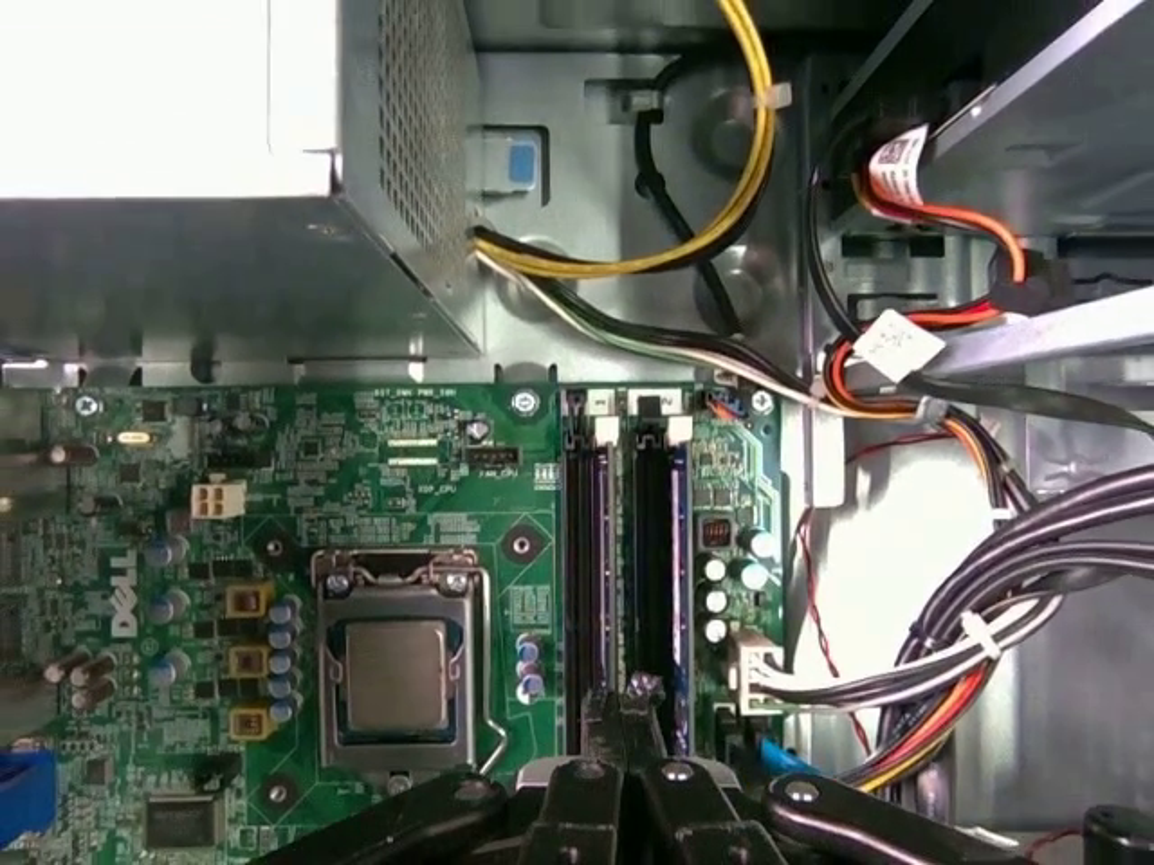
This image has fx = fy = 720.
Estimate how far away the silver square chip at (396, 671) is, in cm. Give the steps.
Actual span ≈ 3.2 cm
Opposite edges: (396, 622), (396, 730)
Span in pixels = 730 - 622 = 108 px
Depth = focal length * actual span / span in pixels = 720 * 3.2 / 108 = 21.3 cm
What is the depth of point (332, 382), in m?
0.218
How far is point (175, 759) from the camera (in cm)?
21.6
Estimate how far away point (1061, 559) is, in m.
0.159
